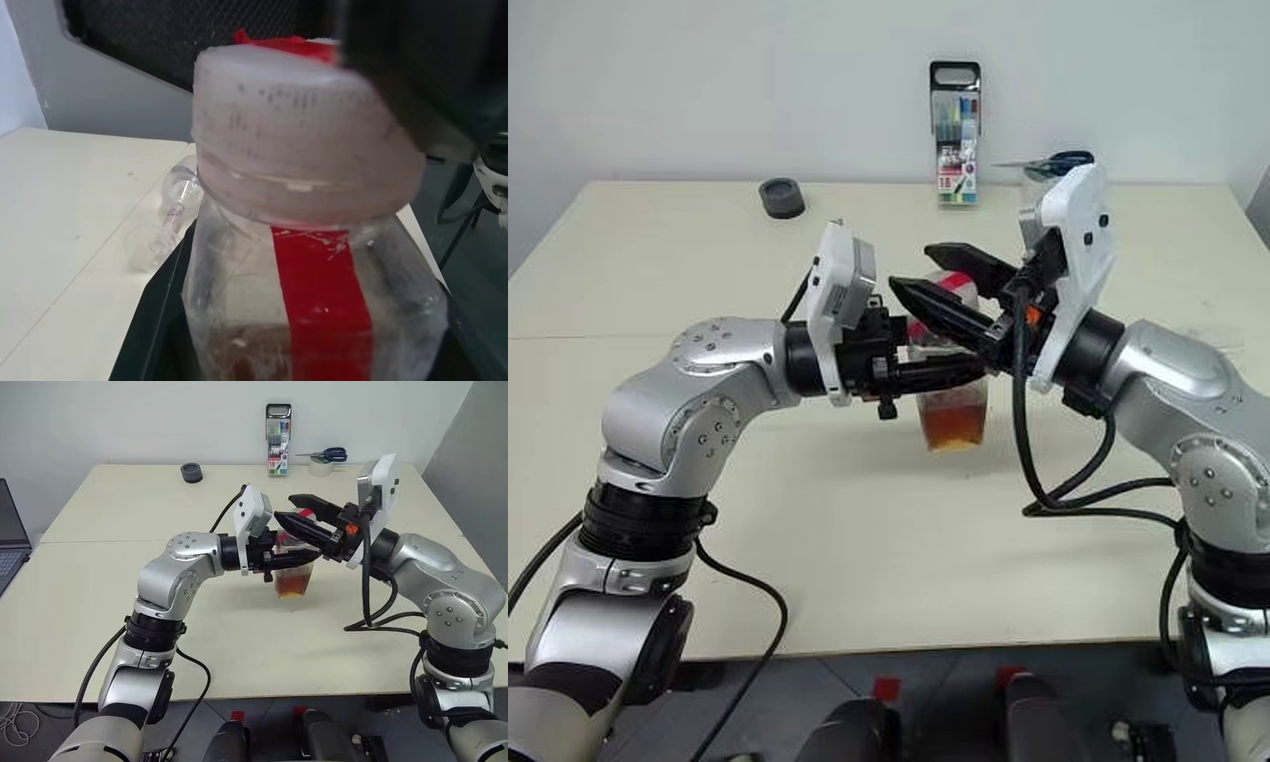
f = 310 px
Point (407, 42) is at a depth of 6.3 cm.
Between point (100, 242) and point (371, 66), the one more in the foreground is point (371, 66).
The vector from point (177, 336) to point (398, 97) has a length of 6.9 cm.
The camera's distance to point (398, 97) comes out to 6.9 cm.
Along the camera's viewing axis, point (177, 336) is 6.1 cm out.
The camera is separated from point (423, 92) by 6.7 cm.
The vector from point (423, 92) to point (371, 66) has a length of 1.3 cm.
